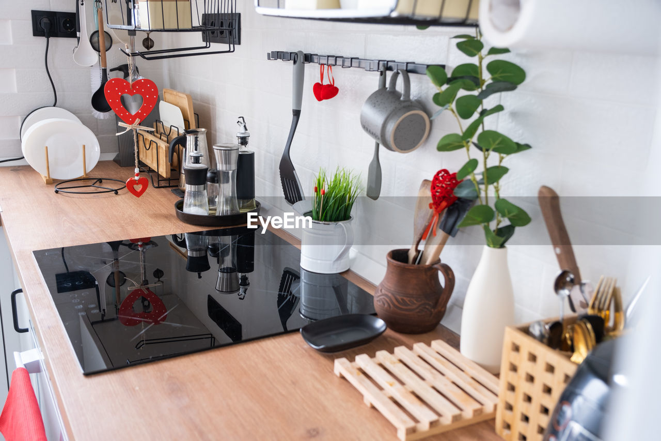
Which is the closer of the two, the gray silicone spatula at (x=286, y=160) or the wooden pallet trivet at (x=423, y=389)? Answer in a sentence.
Comparing the gray silicone spatula at (x=286, y=160) with the wooden pallet trivet at (x=423, y=389), the nearer to the camera is the wooden pallet trivet.

Measure longest side of the black serving tray at (x=214, y=218). I need it in m. Answer in a sentence.
The span of the black serving tray at (x=214, y=218) along its longest direction is 0.2 meters.

0.3 meters of clearance, enough for the wooden pallet trivet at (x=423, y=389)? Write 1 for yes and 0 for no.
1

what depth is the white ceramic vase at (x=487, y=309) at
I need it in m. Answer in a sentence.
The depth at the white ceramic vase at (x=487, y=309) is 1.4 meters.

Need to know how long the gray silicone spatula at (x=286, y=160) is before moving on. I need it in m. Answer in a sentence.
Taking its longest dimension, the gray silicone spatula at (x=286, y=160) measures about 0.3 meters.

Am I right that the white ceramic vase at (x=487, y=309) is wider than 0.2 meters? Write 1 for yes and 0 for no.
0

Along its longest axis, how long is the white ceramic vase at (x=487, y=309) (m)? Answer in a sentence.
The longest side of the white ceramic vase at (x=487, y=309) is approximately 0.2 meters.

Checking: how far is the black serving tray at (x=214, y=218) from my camera right now (m)? Answer in a sentence.
In camera coordinates, the black serving tray at (x=214, y=218) has a depth of 2.1 meters.

